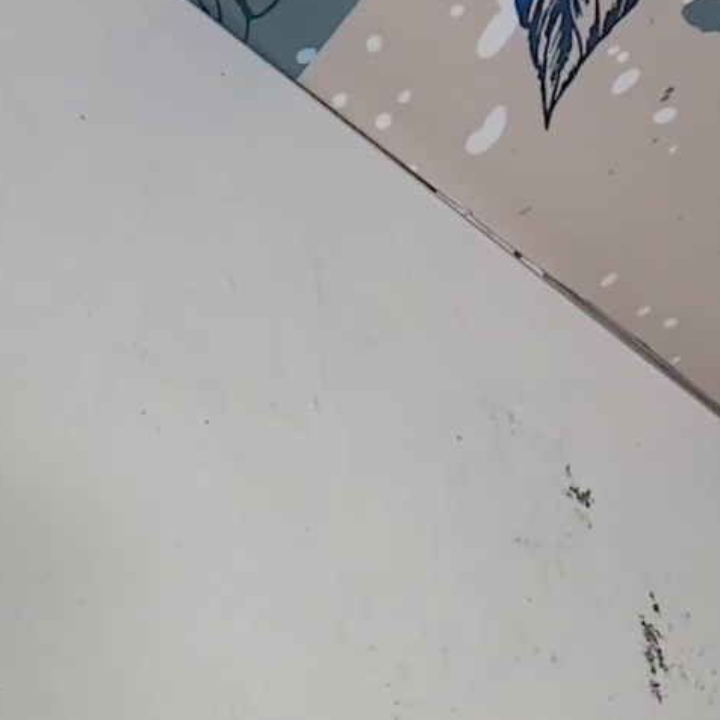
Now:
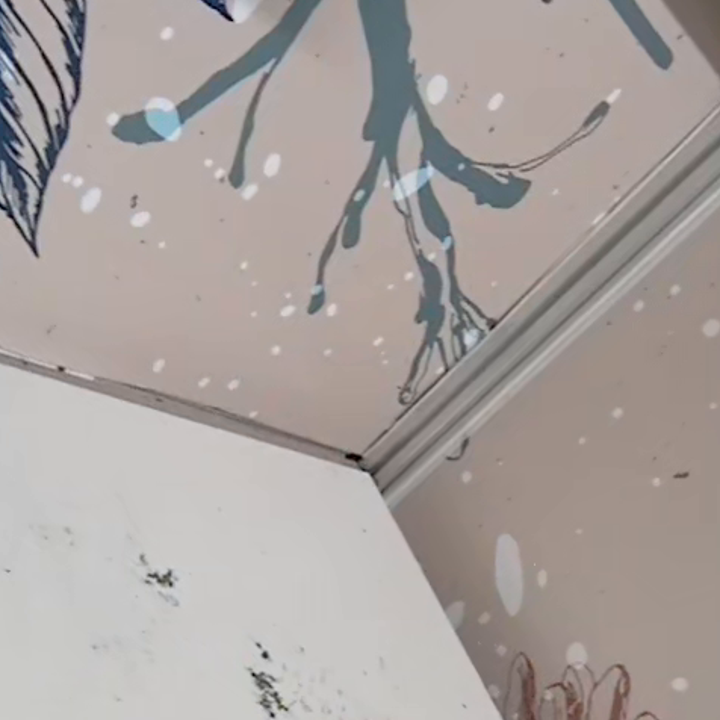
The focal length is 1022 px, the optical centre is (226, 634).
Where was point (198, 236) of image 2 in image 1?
[713, 150]
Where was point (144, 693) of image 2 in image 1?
[550, 603]
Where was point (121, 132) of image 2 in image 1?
[691, 13]
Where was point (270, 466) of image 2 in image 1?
[687, 419]
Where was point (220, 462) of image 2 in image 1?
[645, 398]
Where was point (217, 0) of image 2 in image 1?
out of view
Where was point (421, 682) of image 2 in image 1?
out of view
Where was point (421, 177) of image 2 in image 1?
out of view
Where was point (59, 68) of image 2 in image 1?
out of view
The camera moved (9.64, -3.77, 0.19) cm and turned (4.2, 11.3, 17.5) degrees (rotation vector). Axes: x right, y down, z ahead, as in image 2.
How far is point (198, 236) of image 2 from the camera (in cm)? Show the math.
In image 1: (713, 150)
Lens distortion: small, but non-square pixels can throw off triangulation
Estimated depth ≈ 65.4 cm
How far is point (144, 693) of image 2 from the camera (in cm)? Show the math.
In image 1: (550, 603)
Lens distortion: small
Without the rotation = (550, 603) rotated by (-4.2, -11.3, -17.5) degrees = (329, 615)
Shift in x = 329 − 144 = 185 px
Pixels from centre = 329 − 226 = 103 px
Depth = (focal length × move right − pixels from centre × move ahead) / shift = (1022 × 9.64 − 103 × 0.19) / 185 = (9852.08 − 19.57) / 185 = 9832.51 / 185 = 53.1 cm
